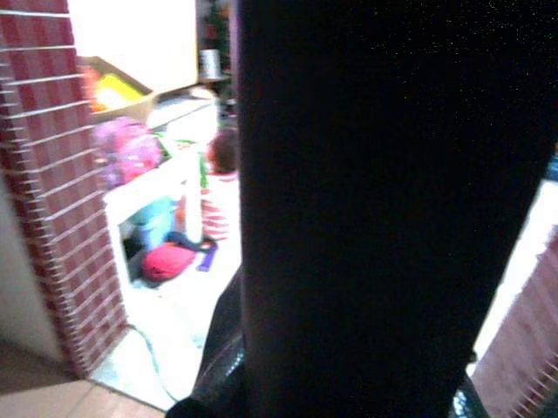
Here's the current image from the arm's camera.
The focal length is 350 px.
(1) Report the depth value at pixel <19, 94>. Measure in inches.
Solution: 22.4
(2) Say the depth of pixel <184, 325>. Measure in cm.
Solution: 104.4
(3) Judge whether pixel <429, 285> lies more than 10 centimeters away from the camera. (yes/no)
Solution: No
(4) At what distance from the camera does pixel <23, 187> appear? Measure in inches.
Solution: 24.4
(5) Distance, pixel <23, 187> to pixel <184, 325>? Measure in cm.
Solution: 59.7
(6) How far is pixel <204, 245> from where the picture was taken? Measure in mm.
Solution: 1356
